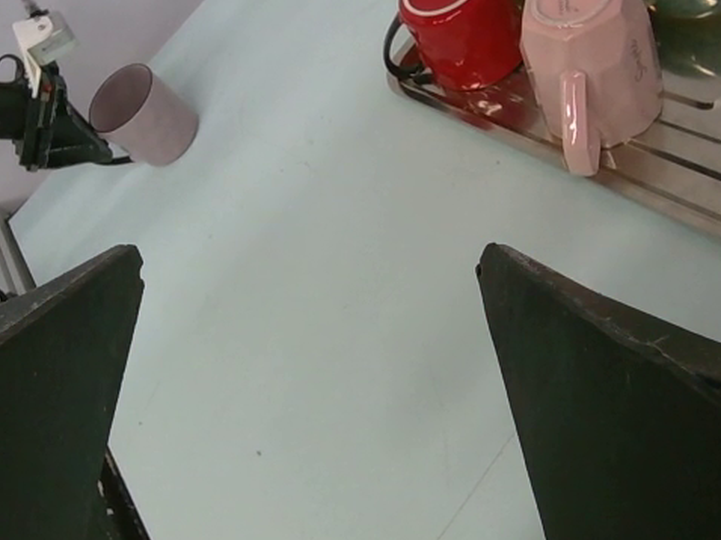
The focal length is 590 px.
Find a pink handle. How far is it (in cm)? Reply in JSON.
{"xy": [581, 141], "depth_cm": 37.1}
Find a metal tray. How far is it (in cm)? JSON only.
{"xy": [711, 165], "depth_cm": 37.3}
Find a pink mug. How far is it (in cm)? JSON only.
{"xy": [590, 59], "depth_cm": 35.3}
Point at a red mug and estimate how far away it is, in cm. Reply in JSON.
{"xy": [460, 14], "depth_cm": 44.5}
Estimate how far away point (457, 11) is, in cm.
44.4
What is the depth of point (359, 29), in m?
0.622
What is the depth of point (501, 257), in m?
0.136
